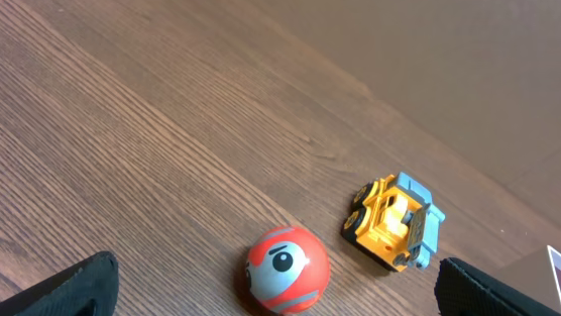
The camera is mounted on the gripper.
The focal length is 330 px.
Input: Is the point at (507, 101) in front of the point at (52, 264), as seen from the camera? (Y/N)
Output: N
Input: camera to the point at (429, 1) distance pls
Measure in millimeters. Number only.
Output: 490
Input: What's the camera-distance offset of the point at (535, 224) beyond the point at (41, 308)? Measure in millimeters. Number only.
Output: 469
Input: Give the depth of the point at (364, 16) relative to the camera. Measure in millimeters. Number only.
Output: 538
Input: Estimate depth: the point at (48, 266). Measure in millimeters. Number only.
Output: 195
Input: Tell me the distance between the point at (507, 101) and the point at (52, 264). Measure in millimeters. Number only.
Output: 606
